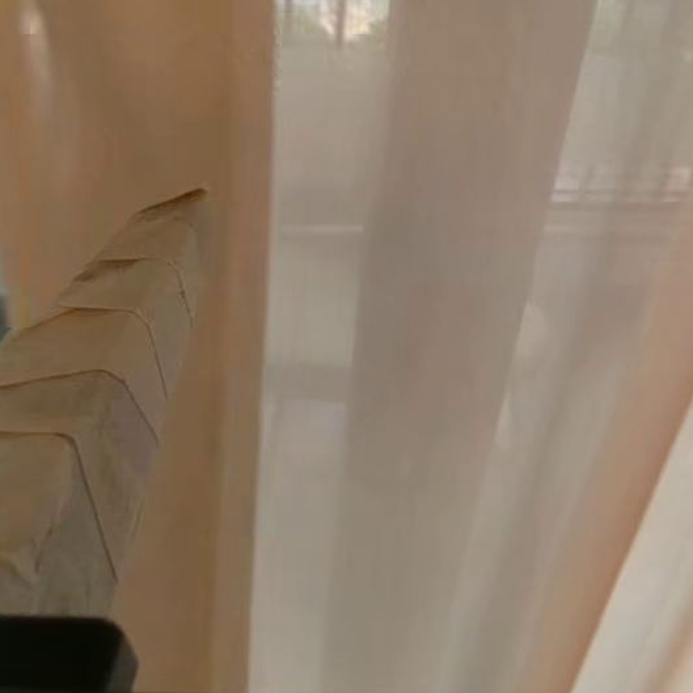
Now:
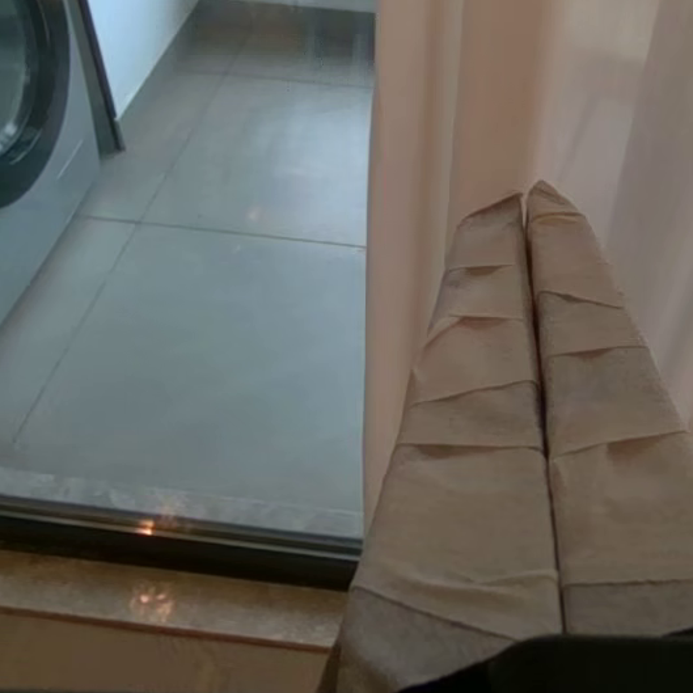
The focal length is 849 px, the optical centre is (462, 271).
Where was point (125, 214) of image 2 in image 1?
out of view
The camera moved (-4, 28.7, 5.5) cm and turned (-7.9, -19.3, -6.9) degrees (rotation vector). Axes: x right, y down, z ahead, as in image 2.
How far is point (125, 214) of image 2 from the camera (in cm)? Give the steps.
In image 1: out of view, so can't triangulate
Estimated depth ~ 144.6 cm
